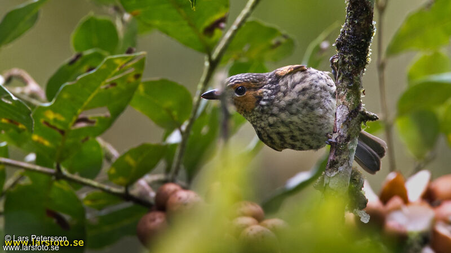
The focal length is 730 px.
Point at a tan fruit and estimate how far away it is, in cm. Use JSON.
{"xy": [182, 202], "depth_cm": 43.9}
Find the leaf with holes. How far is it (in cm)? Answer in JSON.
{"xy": [87, 107], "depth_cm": 45.3}
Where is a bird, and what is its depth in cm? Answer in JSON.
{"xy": [293, 110], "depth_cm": 43.9}
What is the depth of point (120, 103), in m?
0.454
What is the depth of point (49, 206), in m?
0.491
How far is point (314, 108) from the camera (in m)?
0.425
